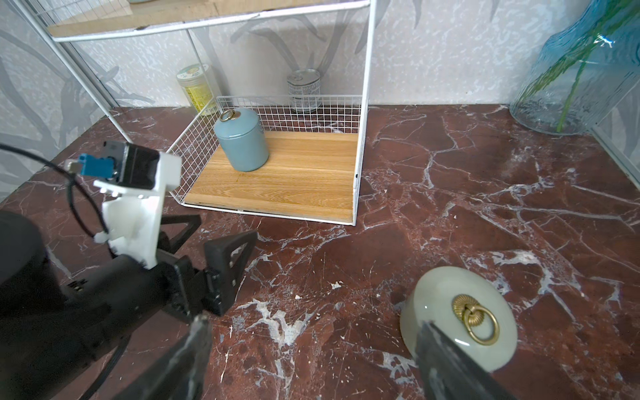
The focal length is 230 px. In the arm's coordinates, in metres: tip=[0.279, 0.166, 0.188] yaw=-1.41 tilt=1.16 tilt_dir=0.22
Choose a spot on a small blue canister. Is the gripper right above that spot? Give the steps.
Small blue canister: at (238, 129)
Spot straight below the gripper: (338, 373)
Offset right in the picture ≈ -0.132 m
Offset up in the picture ≈ 0.284 m
Picture right, in the arm's axes = (cos(yaw), sin(yaw)) = (cos(-1.41), sin(-1.41)) = (0.160, -0.987)
Picture up, in the arm's axes = (-sin(yaw), cos(yaw)) = (0.987, 0.160)
Move = offset right · picture right + offset up · picture up = -0.132 · (0.160, -0.987) + 0.284 · (0.987, 0.160) = (0.259, 0.176) m
Goal = tip + move = (0.279, 0.166) + (0.259, 0.176) = (0.538, 0.342) m
Distance to move = √(0.259² + 0.176²) = 0.313 m
Lined up (within 0.02 m)? 0.313 ≥ 0.02, so no
